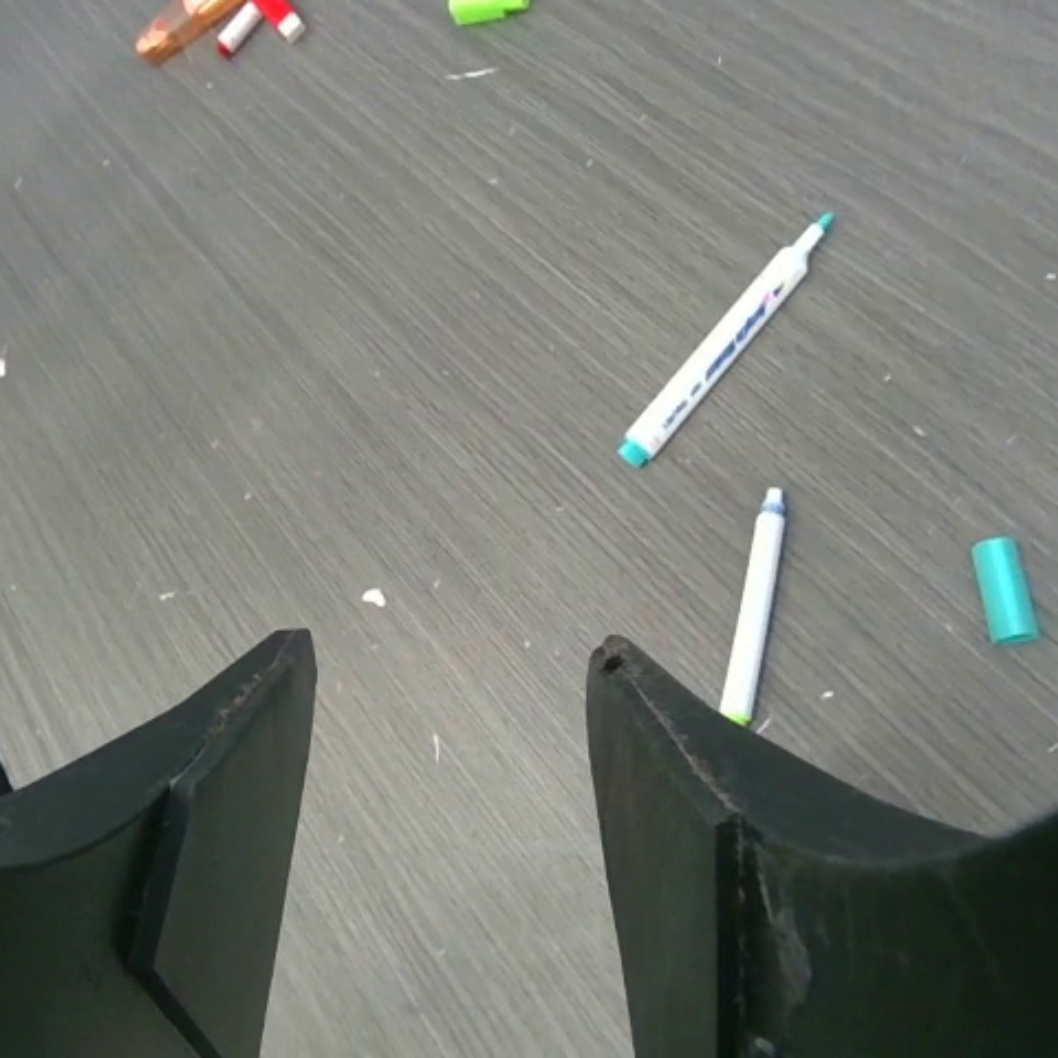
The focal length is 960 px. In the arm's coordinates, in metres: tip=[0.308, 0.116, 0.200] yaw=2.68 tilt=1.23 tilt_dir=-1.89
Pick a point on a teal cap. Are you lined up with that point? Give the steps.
Teal cap: at (1003, 591)
Spot straight below the gripper: (663, 767)
Gap right in the image ≈ 0.105 m
Gap up in the image ≈ 0.045 m
Image right, in the arm's axes = (cos(yaw), sin(yaw)) = (cos(2.68), sin(2.68)) = (-0.895, 0.445)
Image up, in the arm's axes = (-sin(yaw), cos(yaw)) = (-0.445, -0.895)
Move = gap right * image right + gap up * image up = 0.105 * (-0.895, 0.445) + 0.045 * (-0.445, -0.895) = (-0.114, 0.006) m
New position = tip + move = (0.308, 0.116) + (-0.114, 0.006) = (0.194, 0.122) m
Length of the move = sqrt((-0.114)^2 + 0.006^2) = 0.114 m
Lined up (within 0.02 m)? 0.114 >= 0.02, so no
